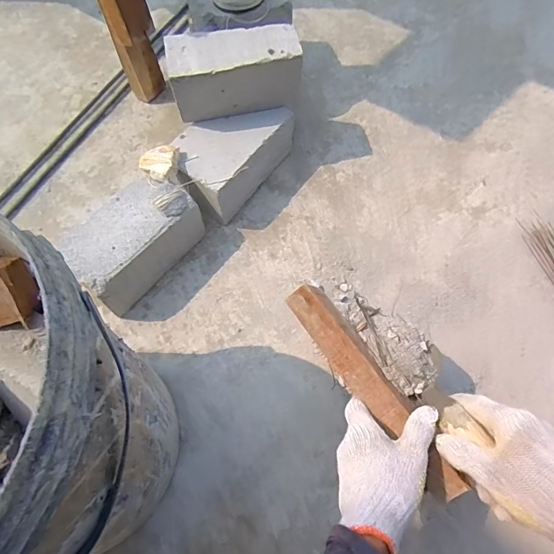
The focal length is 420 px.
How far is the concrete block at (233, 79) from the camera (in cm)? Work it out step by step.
Edge pixels: (167, 80), (302, 65)
Actual size ≈ 21.4 cm
Size in pixels = √((302 - 167)² + (80 - 65)²) = 136 px
Distance from the camera = focal length × actual size / size in pixels = 420 × 21.4 / 136 = 66.1 cm
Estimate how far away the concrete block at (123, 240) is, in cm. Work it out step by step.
Edge pixels: (86, 288), (185, 190)
Actual size ≈ 21.4 cm
Size in pixels = √((185 - 86)² + (288 - 190)²) = 139 px
Distance from the camera = focal length × actual size / size in pixels = 420 × 21.4 / 139 = 64.7 cm
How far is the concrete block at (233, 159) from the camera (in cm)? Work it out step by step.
Edge pixels: (286, 107), (200, 206)
Actual size ≈ 22.6 cm
Size in pixels = √((286 - 200)² + (206 - 107)²) = 131 px
Distance from the camera = focal length × actual size / size in pixels = 420 × 22.6 / 131 = 72.5 cm
